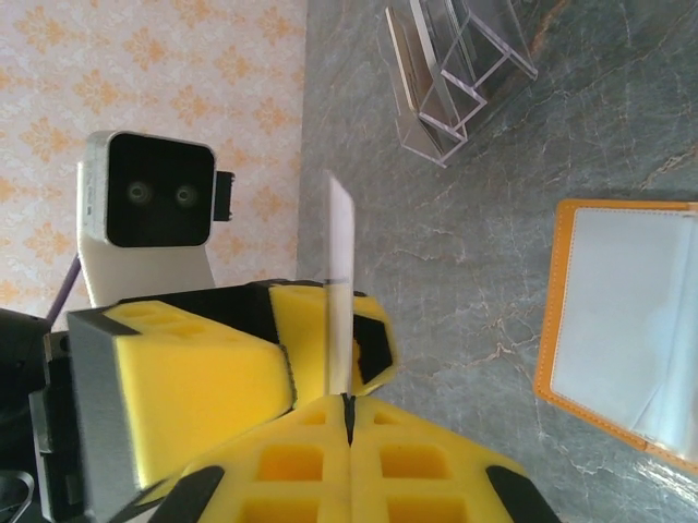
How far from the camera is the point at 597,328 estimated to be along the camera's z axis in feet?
0.637

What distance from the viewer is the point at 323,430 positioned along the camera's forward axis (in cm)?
7.4

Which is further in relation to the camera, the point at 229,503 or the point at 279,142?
the point at 279,142

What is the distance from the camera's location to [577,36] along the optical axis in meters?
0.213

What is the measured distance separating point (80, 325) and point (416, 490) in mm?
97

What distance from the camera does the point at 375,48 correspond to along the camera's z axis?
418 mm

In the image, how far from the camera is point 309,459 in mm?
70

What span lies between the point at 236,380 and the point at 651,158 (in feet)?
0.622

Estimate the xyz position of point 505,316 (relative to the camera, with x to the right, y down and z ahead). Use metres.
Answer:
(0.093, 0.036, 0.260)

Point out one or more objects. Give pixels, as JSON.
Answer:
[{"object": "clear acrylic stand", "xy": [453, 76]}]

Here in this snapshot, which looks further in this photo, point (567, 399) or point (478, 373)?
point (478, 373)

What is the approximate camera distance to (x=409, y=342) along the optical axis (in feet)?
1.182

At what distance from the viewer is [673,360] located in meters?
0.165

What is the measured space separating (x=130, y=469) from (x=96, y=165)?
0.104 metres

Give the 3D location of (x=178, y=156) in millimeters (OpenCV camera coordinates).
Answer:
(-68, -39, 164)

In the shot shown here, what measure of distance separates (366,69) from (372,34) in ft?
0.107

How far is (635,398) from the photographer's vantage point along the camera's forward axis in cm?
17.7

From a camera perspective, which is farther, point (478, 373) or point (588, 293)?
point (478, 373)
